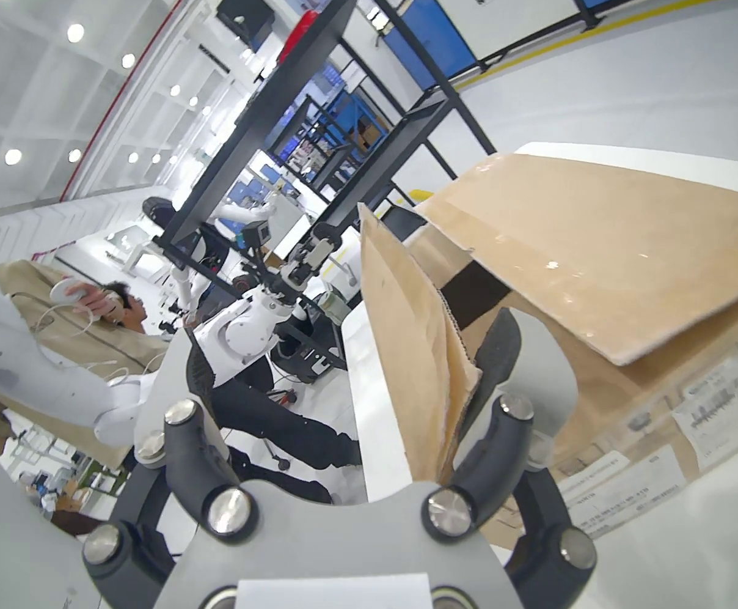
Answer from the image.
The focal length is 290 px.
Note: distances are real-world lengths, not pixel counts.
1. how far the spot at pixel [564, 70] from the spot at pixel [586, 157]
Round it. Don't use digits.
two hundred eleven centimetres
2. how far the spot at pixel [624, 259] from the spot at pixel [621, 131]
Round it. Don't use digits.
one hundred fifty-eight centimetres
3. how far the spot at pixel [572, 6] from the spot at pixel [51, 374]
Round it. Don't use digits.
three hundred seventeen centimetres
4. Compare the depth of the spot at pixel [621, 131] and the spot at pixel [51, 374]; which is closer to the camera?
the spot at pixel [51, 374]
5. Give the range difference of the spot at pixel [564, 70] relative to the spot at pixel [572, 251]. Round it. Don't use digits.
one hundred sixty-five centimetres
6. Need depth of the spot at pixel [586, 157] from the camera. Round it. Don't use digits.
forty-seven centimetres
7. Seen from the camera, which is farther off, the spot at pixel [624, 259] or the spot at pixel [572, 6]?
the spot at pixel [572, 6]
